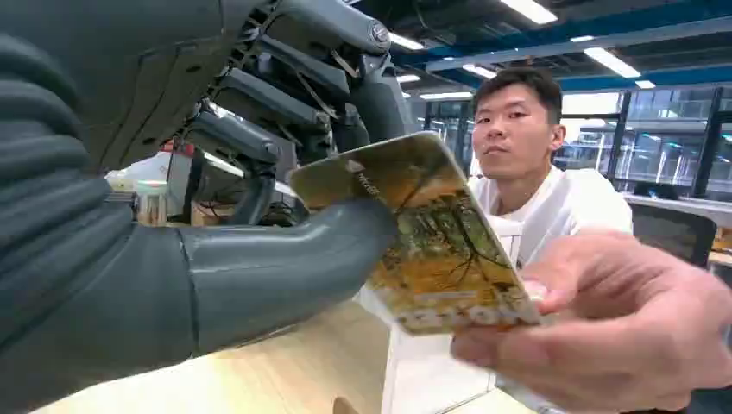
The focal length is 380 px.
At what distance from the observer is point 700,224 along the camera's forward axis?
0.958 meters

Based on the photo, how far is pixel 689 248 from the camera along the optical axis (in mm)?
968

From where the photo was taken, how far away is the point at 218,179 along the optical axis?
1110mm

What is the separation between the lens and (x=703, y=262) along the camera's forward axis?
3.090ft

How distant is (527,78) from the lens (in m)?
0.613
